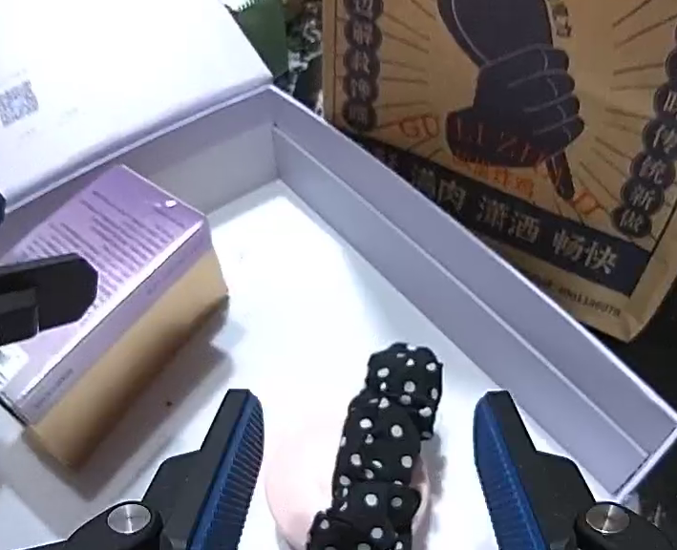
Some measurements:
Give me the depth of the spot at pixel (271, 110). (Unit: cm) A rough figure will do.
27 centimetres.

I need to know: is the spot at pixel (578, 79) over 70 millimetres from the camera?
Yep.

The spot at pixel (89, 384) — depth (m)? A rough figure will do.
0.19 metres.

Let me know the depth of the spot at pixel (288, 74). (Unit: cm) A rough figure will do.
37 centimetres.

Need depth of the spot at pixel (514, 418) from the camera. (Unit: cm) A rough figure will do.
11 centimetres.

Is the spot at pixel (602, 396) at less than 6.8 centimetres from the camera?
Nope.

